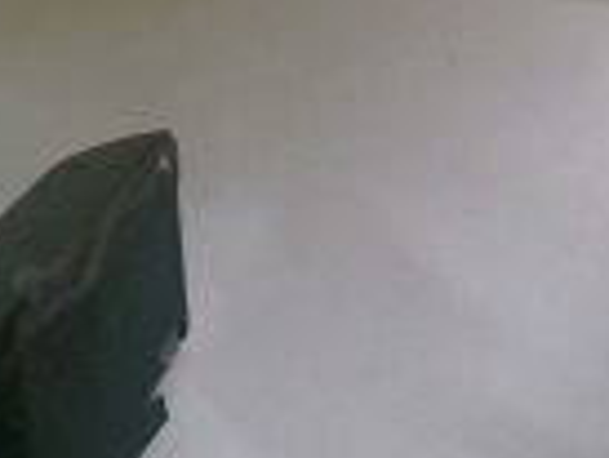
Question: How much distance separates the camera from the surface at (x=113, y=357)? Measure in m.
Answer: Approx. 0.082 meters.

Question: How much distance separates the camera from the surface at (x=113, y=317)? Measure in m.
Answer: Approx. 0.082 meters.

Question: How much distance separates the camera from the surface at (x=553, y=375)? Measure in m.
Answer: Approx. 0.120 meters.

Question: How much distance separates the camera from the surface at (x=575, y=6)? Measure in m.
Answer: Approx. 0.138 meters.

